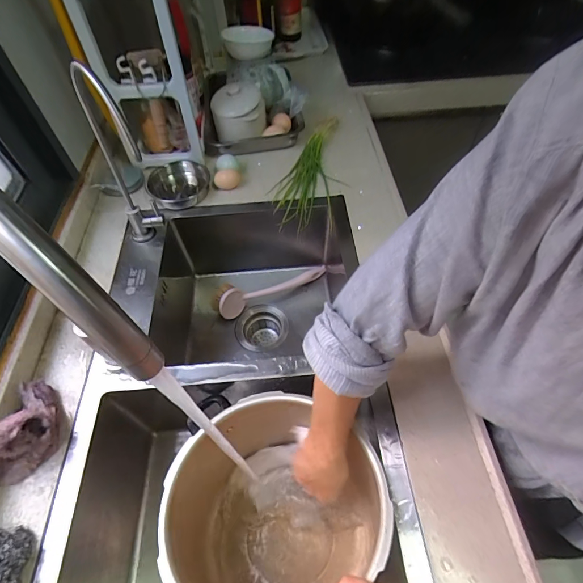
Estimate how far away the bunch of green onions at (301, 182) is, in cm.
76.0
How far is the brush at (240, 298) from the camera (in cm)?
78.5
